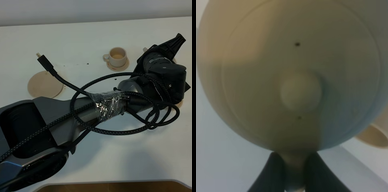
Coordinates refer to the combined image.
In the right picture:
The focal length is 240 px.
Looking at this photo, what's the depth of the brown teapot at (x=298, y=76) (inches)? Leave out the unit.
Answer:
3.4
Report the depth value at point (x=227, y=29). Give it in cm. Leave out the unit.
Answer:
8.3
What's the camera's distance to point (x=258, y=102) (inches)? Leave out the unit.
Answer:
3.6
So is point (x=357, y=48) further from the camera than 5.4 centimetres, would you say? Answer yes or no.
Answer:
yes
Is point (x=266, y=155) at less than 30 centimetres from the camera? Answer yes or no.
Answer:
no
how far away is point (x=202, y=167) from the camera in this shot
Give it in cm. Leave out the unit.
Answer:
38.5
